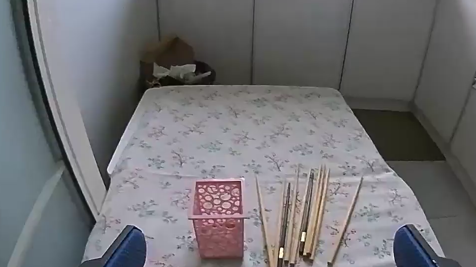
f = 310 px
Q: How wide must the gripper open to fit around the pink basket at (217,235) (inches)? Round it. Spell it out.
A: three inches
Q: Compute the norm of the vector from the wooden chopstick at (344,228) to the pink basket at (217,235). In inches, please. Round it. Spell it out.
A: nine inches
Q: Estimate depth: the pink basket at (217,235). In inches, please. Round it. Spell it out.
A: sixteen inches
